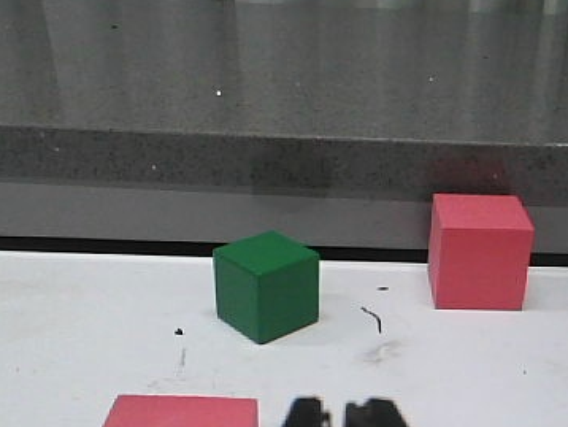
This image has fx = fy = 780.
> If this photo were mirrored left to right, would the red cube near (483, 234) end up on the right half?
no
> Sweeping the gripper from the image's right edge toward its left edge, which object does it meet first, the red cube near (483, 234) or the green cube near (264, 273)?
the red cube
